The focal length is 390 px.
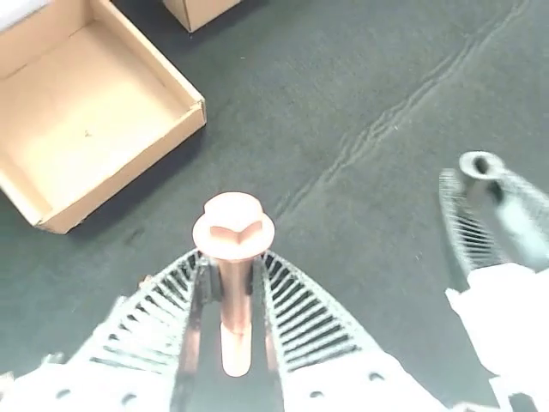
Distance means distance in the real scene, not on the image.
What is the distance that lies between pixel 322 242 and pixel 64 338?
0.213 m

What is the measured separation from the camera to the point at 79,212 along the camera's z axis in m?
0.303

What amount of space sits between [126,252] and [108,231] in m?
0.024

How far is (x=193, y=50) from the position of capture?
0.364m

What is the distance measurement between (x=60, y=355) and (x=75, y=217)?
10.3 cm

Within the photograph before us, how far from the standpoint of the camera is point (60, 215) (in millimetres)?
285

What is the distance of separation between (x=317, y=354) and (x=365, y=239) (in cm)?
25.5

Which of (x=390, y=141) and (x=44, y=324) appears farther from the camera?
(x=390, y=141)

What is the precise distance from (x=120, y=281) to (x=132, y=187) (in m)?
0.078

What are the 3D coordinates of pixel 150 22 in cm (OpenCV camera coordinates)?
(-10.9, -16.9, 36.9)

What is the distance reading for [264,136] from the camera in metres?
0.348

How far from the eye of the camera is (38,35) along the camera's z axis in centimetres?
33.3

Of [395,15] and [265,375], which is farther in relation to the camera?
[395,15]

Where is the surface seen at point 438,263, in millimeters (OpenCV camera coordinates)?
(144, 51, 326)

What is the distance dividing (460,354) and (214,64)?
0.324 m

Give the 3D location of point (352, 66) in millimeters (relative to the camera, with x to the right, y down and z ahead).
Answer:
(82, -130, 374)

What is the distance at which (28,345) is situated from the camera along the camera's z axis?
0.291m

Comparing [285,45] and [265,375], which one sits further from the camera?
[285,45]

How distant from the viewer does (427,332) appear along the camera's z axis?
314 mm

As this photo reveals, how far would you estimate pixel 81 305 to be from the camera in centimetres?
30.2

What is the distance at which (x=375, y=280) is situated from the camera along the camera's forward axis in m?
0.322
